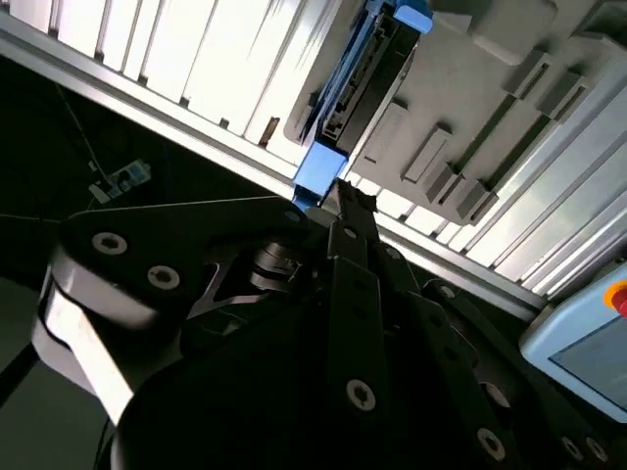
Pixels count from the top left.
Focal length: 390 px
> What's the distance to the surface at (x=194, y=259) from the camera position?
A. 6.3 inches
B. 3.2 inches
B
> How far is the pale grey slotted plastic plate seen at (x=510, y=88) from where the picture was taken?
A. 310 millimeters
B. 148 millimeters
A
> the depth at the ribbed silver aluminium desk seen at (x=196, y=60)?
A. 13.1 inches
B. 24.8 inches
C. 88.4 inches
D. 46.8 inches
A
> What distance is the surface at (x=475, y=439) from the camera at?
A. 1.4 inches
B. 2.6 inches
B
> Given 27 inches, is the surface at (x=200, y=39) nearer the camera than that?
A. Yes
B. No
A
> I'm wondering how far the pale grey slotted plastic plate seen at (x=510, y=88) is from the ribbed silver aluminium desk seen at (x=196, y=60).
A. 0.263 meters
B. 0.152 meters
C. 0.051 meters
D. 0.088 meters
A
